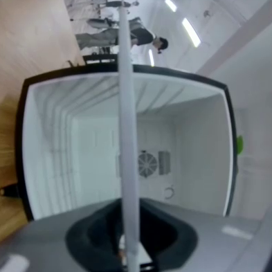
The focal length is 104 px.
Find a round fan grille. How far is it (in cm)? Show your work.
Position in the image: (147, 163)
Endpoints: (147, 152), (147, 176)
Size in pixels = 176 - 152 = 24 px
Physical size ≈ 8.5 cm
Distance from the camera = focal length · physical size / size in pixels = 104 · 8.5 / 24 = 36.8 cm
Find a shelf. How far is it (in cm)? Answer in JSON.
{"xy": [127, 129], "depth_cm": 7.4}
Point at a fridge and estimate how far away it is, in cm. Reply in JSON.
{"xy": [43, 150], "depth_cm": 17.9}
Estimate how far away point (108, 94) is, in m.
0.20
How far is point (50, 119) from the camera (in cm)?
20.1
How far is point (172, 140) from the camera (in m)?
0.37
